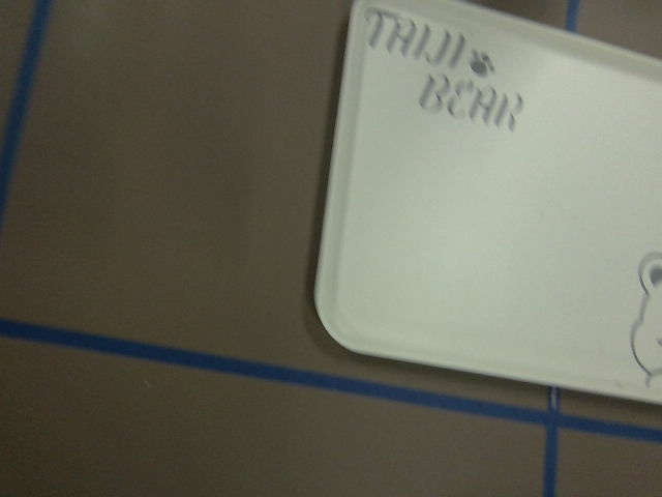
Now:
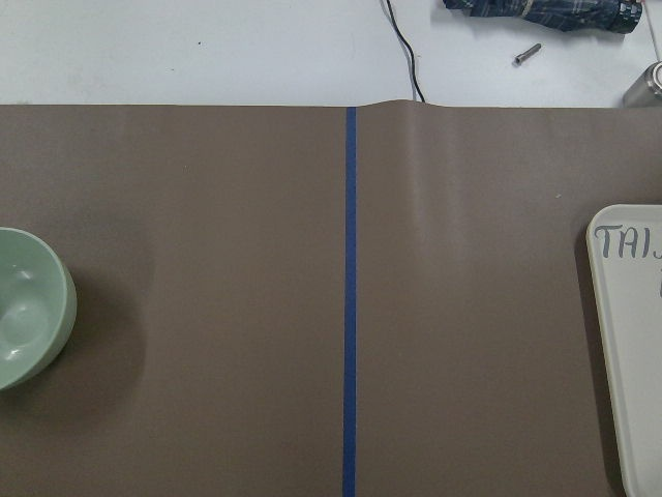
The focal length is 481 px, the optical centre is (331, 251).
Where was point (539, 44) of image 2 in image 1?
out of view
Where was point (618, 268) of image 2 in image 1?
[381, 63]
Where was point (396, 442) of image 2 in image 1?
[55, 201]
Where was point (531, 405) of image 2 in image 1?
[234, 189]
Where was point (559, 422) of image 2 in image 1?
[260, 213]
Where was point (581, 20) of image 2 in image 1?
out of view
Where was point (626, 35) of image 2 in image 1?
out of view
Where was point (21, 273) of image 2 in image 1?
out of view
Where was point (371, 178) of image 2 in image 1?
out of view
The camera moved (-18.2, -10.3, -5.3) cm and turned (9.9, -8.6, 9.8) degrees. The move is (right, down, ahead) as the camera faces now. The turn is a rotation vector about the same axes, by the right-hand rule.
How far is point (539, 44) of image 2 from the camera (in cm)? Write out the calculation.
In image 1: out of view, so can't triangulate
Depth by eye ≈ 64.3 cm
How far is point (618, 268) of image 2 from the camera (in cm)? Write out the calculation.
In image 1: (381, 63)
Lens distortion: small
Without the rotation = (381, 63) rotated by (-9.9, 8.6, -9.8) degrees = (426, 139)
Shift in x = 426 − 618 = -192 px
Pixels from centre = 426 − 331 = 95 px
Depth = (focal length × move right − pixels from centre × move ahead) ÷ shift = (481 × (-18.2) − 95 × (-5.3)) ÷ (-192) = (-8754.2 − (-503.5)) ÷ (-192) = -8250.7 ÷ (-192) = 43.0 cm
